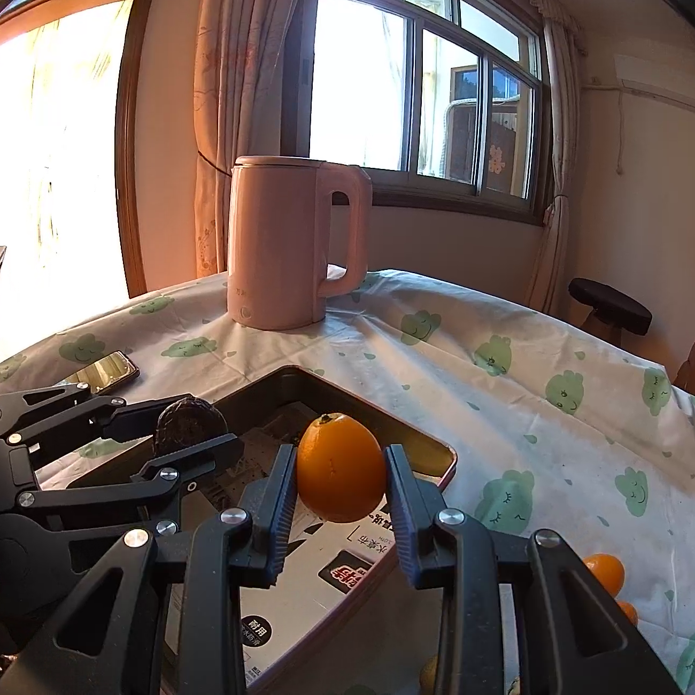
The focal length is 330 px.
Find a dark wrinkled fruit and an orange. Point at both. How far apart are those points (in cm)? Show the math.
Dark wrinkled fruit: at (190, 421), depth ≈ 14.9 cm
Orange: at (341, 476), depth ≈ 10.1 cm
Offset across the image ≈ 7.5 cm
Depth offset = 14.9 - 10.1 = 4.8 cm
Total distance = √(offset across the image² + depth offset²) = √(7.5² + 4.8²) = 8.9 cm
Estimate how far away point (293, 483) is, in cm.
10.3
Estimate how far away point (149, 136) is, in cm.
67.3
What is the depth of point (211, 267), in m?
0.914
